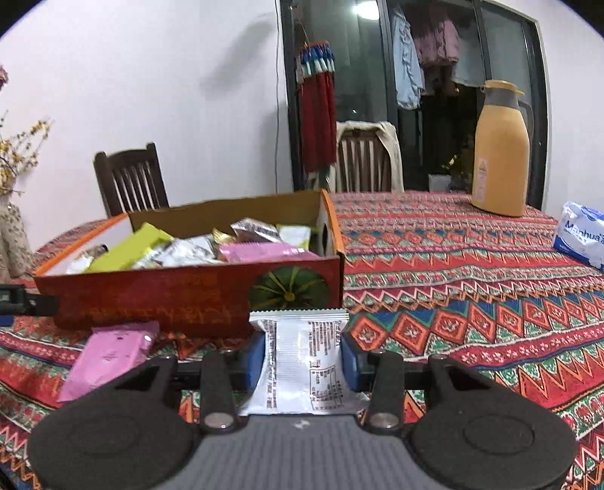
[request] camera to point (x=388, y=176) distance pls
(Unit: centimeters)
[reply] 153.7 centimeters
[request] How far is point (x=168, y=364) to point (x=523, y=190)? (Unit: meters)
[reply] 0.681 meters
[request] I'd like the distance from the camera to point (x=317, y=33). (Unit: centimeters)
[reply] 148.9 centimeters
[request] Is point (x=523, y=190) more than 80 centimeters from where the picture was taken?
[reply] no
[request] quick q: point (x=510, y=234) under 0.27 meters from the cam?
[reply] no
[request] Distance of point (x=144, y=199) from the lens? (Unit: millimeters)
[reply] 1037 millimeters
